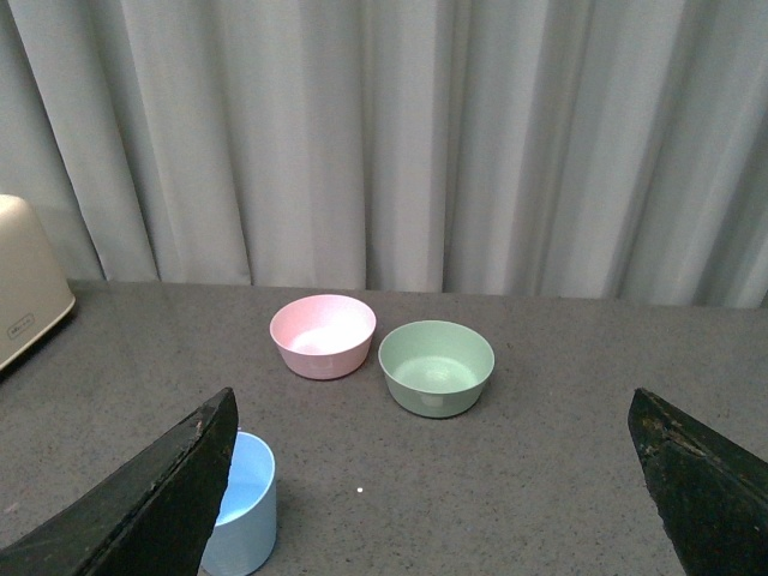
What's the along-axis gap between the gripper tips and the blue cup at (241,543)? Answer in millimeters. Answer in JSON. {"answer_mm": 113}
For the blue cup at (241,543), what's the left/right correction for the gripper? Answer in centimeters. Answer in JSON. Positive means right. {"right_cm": -10.3}
